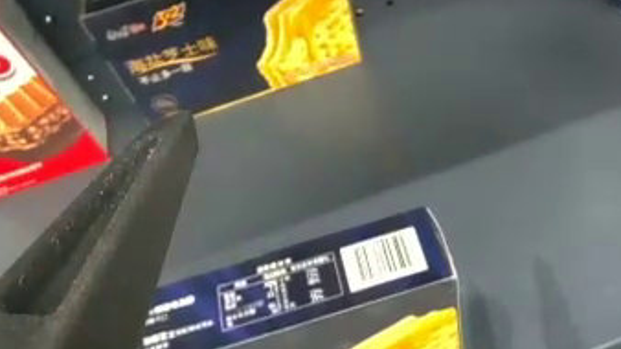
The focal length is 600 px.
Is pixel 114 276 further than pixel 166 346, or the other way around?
pixel 166 346

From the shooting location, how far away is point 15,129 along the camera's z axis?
0.393 meters

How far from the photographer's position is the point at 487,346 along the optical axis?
11.93 inches

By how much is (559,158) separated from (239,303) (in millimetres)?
231

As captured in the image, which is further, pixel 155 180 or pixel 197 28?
pixel 197 28

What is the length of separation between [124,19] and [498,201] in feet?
0.813

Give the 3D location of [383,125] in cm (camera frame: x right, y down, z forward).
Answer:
(5.0, -3.3, 40.4)

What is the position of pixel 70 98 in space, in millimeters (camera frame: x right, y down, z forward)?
(-150, -48, 402)

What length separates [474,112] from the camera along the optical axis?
1.294 ft

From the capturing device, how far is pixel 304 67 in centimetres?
43.4

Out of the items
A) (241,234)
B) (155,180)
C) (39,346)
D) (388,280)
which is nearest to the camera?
(39,346)

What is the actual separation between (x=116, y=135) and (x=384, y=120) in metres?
0.195

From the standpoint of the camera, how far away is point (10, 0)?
14.27 inches

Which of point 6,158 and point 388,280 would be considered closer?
point 388,280

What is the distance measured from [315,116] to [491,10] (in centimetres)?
16.1

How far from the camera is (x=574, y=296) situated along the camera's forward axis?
30.7 centimetres

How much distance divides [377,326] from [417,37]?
274 mm

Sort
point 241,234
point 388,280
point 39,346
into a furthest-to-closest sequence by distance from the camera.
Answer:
point 241,234 > point 388,280 > point 39,346

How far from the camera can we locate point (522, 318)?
0.307 m

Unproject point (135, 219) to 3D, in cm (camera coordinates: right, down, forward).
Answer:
(-2.7, 0.7, 9.7)

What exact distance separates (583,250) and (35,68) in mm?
330

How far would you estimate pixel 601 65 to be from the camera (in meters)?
0.394

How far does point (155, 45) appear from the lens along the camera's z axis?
38.9 cm
